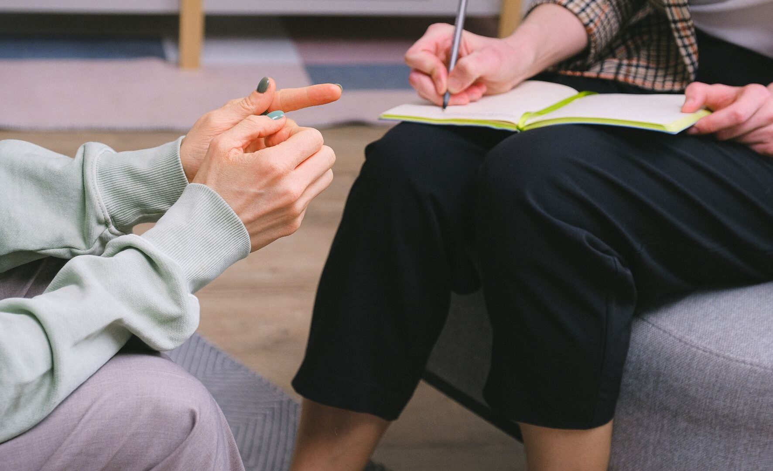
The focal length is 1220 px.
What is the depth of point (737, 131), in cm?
117.0
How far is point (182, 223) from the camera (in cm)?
93.2
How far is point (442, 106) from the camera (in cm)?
126.9
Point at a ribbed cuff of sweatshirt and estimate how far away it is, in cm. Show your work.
Position in the image: (201, 235)
Edge pixels: (179, 199), (223, 271)
Size in pixels = sqrt((223 - 179)**2 + (271 - 199)**2) = 84 px
Physical size ~ 6.5 cm
Depth = focal length * physical size / size in pixels = 1220 * 6.5 / 84 = 94.4 cm
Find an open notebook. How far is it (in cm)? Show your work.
Position in the image: (556, 110)
Edge pixels: (385, 113), (707, 110)
Size in pixels = sqrt((707 - 385)**2 + (113 - 110)**2) = 322 px
Physical size ~ 32.1 cm
Depth = focal length * physical size / size in pixels = 1220 * 32.1 / 322 = 121.6 cm
